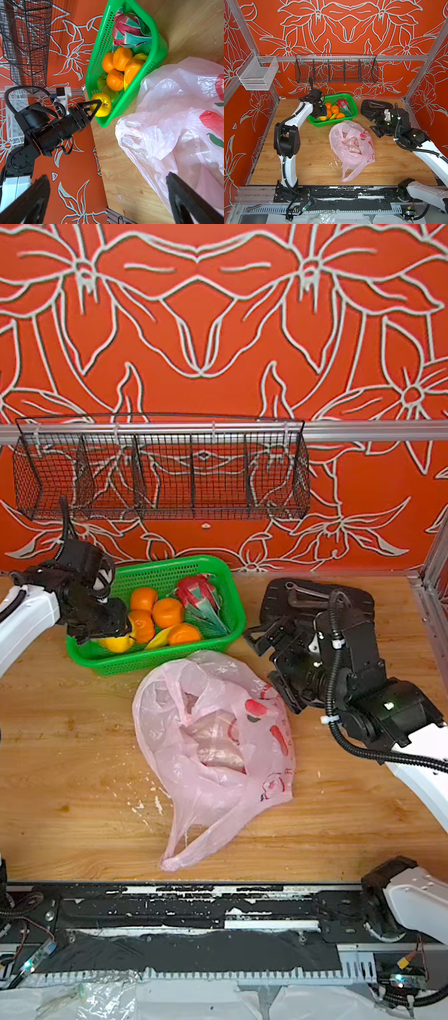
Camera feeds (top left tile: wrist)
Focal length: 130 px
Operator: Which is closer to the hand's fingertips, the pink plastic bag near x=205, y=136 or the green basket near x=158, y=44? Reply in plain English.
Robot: Relative to the fingertips, the closer of the pink plastic bag near x=205, y=136 and the green basket near x=158, y=44 is the pink plastic bag.
